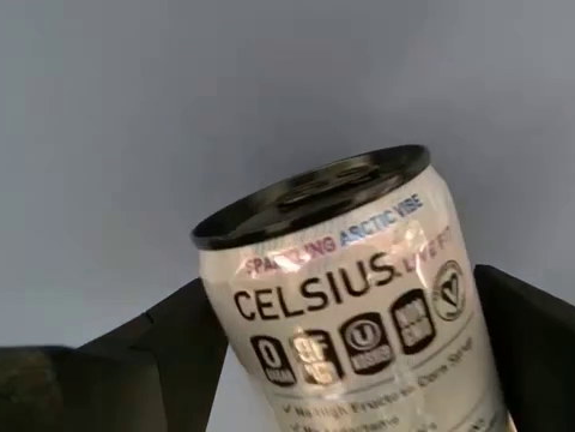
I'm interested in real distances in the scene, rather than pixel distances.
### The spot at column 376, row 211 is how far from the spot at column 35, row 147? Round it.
~9cm.

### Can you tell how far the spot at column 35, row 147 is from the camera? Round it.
~11cm.

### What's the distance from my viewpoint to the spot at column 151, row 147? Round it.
~10cm.

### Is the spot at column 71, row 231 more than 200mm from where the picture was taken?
No.

